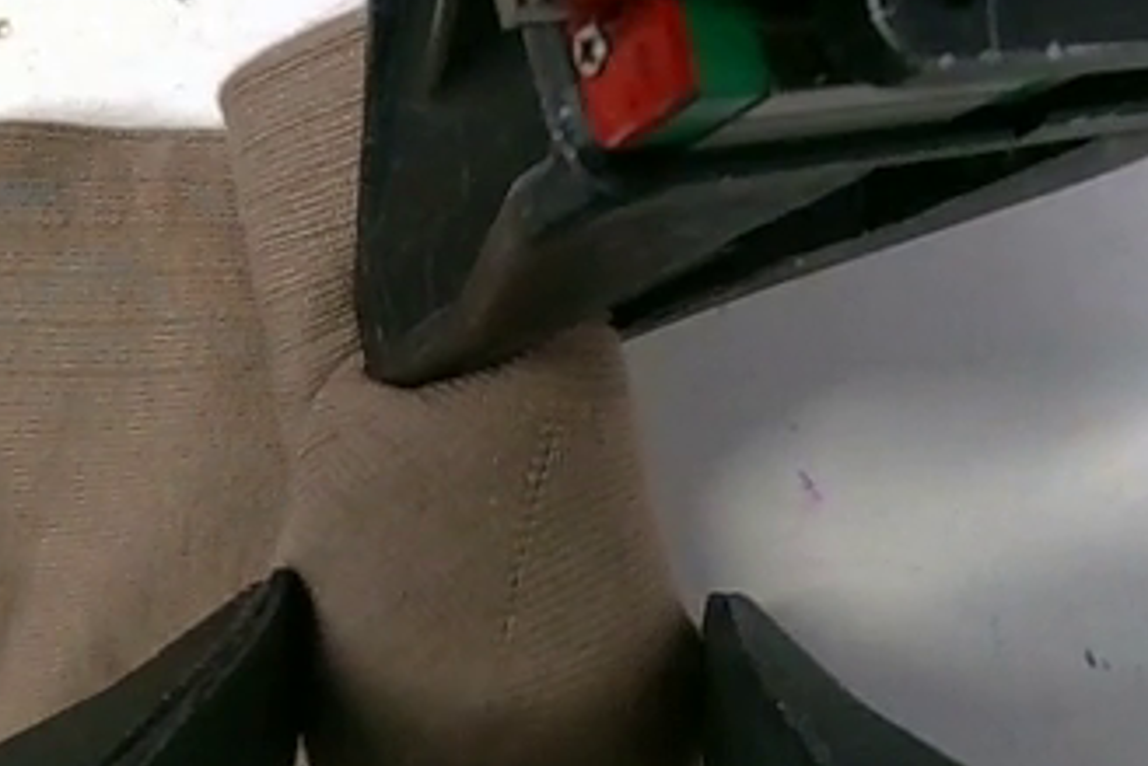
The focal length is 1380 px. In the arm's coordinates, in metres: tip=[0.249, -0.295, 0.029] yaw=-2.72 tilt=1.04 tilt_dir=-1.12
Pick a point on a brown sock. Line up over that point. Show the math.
Brown sock: at (502, 743)
Spot straight below the gripper: (500, 619)
Error right in the picture: about 0.001 m
Error up in the picture: about -0.012 m
Picture right, in the arm's axes = (cos(yaw), sin(yaw)) = (cos(-2.72), sin(-2.72)) = (-0.912, -0.409)
Picture up, in the arm's axes = (-sin(yaw), cos(yaw)) = (0.409, -0.912)
Move = error right * picture right + error up * picture up = 0.001 * (-0.912, -0.409) + (-0.012) * (0.409, -0.912) = (-0.006, 0.011) m
Goal = tip + move = (0.249, -0.295) + (-0.006, 0.011) = (0.243, -0.284) m
Length of the move = sqrt((-0.006)^2 + 0.011^2) = 0.013 m
Lined up already (within 0.02 m)? 0.013 < 0.02, so yes
